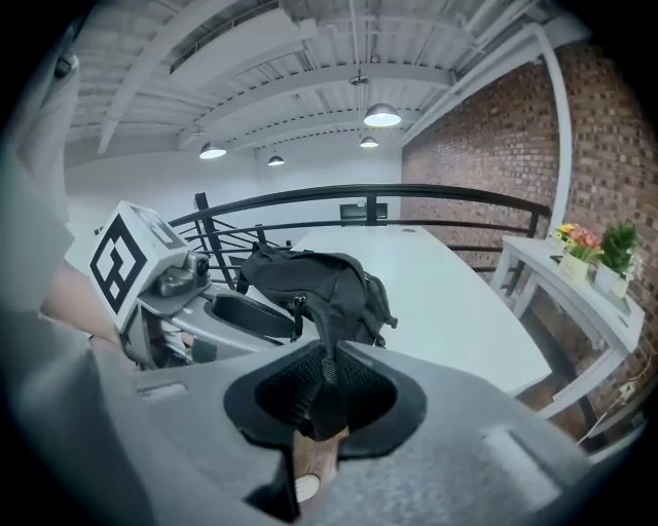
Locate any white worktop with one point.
(441, 299)
